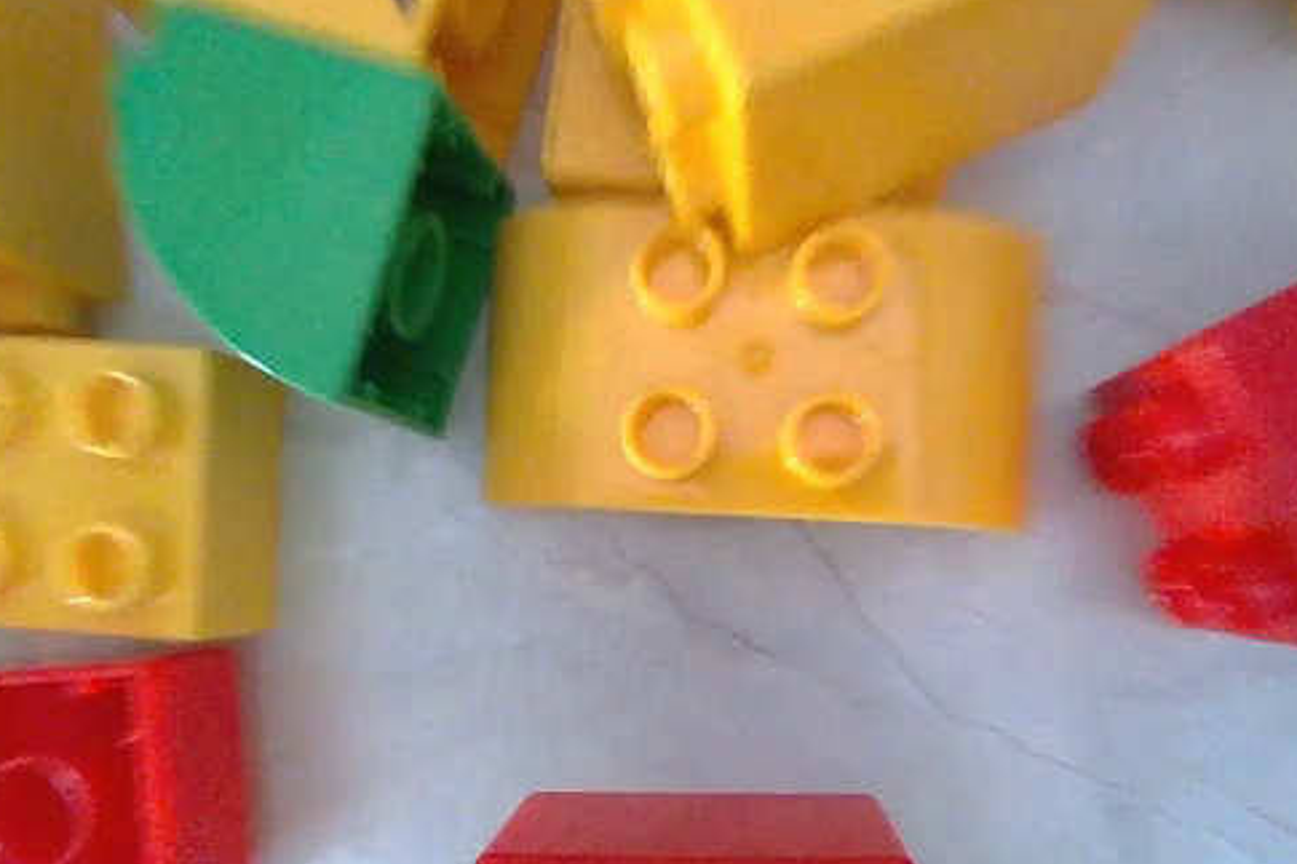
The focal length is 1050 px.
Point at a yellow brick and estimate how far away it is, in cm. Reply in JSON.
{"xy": [28, 480], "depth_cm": 11.1}
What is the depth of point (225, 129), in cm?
9.8
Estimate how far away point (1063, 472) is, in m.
0.12
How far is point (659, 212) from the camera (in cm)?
10.6
